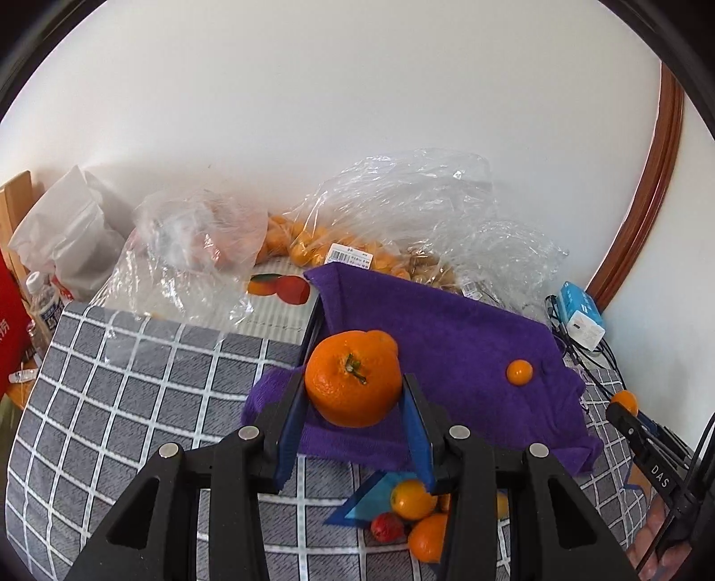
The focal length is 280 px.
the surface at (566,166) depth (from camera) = 0.34 m
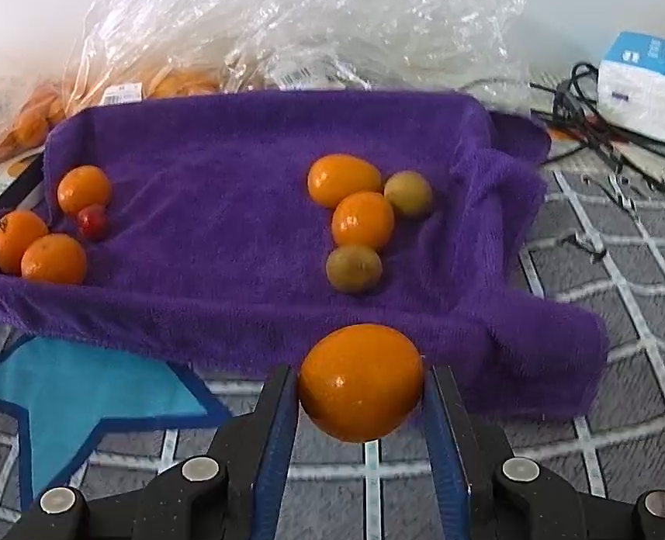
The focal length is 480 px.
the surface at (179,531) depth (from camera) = 0.06 m
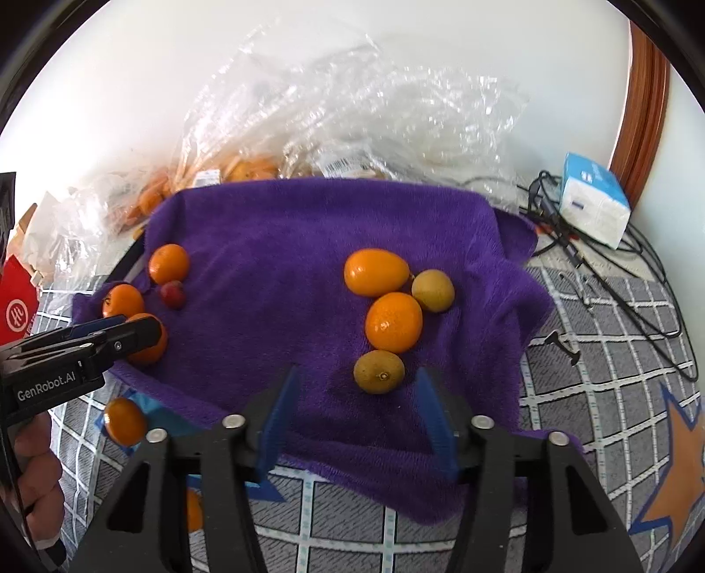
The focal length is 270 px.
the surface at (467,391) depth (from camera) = 0.13 m
